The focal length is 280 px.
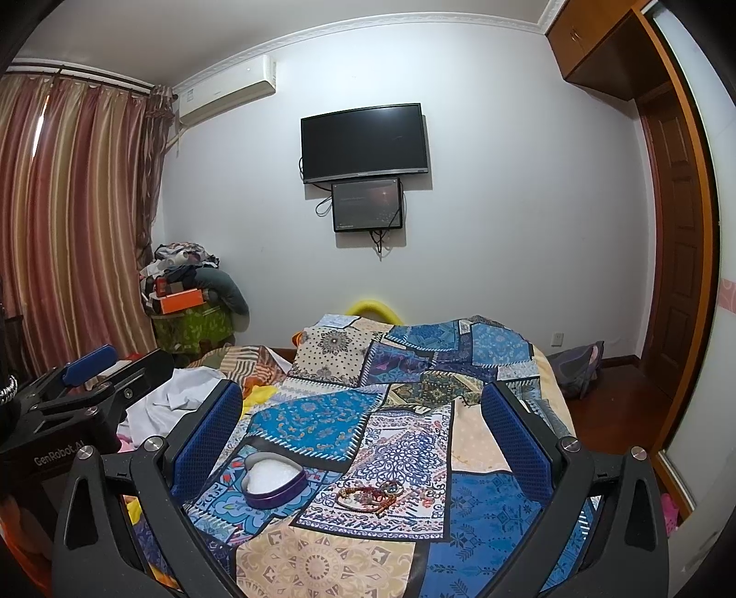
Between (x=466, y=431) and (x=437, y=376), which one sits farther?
(x=437, y=376)

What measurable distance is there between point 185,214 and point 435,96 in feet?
6.546

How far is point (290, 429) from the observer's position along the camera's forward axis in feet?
1.634

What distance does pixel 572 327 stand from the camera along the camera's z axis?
1.493m

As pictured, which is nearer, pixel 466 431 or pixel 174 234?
pixel 466 431

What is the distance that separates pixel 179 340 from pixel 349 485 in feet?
5.525

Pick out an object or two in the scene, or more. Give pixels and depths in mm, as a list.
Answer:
- tin [274, 481]: 349 mm

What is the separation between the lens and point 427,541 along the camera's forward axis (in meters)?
0.206

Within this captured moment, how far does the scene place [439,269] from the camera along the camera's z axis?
1.605 m

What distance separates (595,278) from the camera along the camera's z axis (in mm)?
1371

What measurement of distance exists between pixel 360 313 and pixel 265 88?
1.691 metres

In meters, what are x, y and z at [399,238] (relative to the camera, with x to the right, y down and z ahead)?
(0.233, -0.382, 1.609)

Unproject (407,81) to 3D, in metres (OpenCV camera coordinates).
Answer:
(0.302, -1.372, 1.337)

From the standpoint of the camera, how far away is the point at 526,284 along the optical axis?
150.7 cm

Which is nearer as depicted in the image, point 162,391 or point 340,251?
point 162,391

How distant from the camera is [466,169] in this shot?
55.91 inches

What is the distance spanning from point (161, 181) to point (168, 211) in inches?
12.19

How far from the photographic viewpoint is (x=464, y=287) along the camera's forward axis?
5.246 ft
